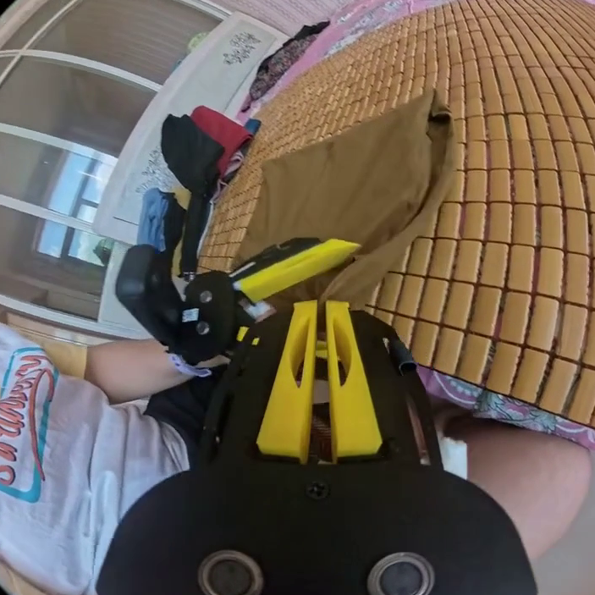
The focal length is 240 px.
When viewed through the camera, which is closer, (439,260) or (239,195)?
(439,260)

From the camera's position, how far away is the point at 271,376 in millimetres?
78

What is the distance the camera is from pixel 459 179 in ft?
0.577

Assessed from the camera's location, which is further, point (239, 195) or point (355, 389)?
point (239, 195)

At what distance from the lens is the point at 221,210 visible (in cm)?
74.9

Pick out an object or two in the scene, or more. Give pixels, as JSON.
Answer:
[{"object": "pink sheet", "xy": [538, 417]}, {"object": "shirt", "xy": [360, 184]}]

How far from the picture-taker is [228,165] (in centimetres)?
71.5

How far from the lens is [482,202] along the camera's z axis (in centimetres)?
15.8

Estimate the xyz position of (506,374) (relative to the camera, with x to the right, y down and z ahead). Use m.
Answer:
(0.148, 0.055, 0.122)

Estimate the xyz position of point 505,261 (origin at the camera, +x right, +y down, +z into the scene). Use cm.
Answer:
(15.8, -2.9, 13.7)

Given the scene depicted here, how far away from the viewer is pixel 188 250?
32.46 inches

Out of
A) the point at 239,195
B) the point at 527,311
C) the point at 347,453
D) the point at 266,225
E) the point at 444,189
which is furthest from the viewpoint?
the point at 239,195

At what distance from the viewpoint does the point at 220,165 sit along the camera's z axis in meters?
0.706

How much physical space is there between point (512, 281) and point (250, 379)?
18.8 centimetres

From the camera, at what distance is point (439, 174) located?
0.188m

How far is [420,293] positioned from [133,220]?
1.286 metres

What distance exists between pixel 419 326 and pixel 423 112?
23.4 cm

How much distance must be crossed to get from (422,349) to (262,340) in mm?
151
